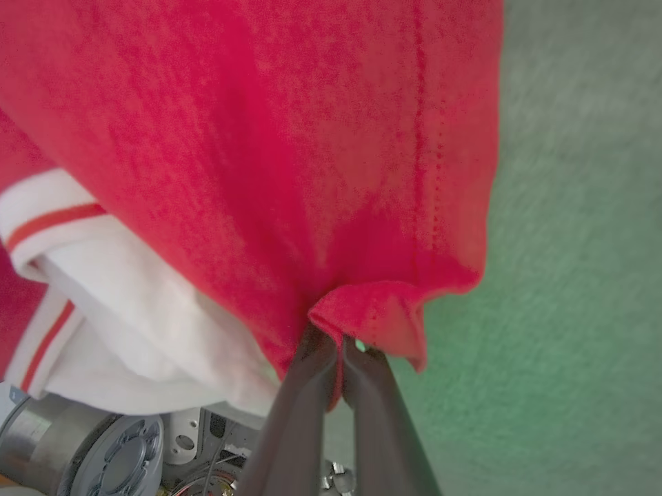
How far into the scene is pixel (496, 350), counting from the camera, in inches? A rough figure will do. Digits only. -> 4
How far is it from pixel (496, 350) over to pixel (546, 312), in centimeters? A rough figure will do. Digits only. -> 2
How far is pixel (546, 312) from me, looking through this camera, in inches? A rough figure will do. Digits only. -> 4
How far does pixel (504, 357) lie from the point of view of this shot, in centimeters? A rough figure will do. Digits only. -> 11
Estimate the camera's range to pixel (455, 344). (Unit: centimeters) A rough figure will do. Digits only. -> 11
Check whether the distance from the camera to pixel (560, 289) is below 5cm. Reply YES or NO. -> NO
